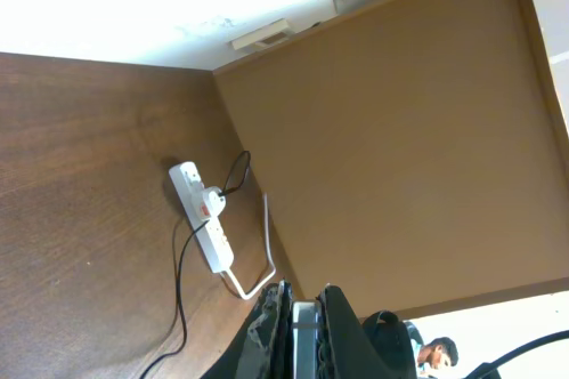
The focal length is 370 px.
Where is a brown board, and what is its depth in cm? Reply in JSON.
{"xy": [395, 112], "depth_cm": 95.0}
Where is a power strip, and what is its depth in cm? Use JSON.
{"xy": [185, 172], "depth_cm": 64.3}
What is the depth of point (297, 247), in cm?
108.6
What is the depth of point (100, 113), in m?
0.521
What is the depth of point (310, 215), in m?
1.055
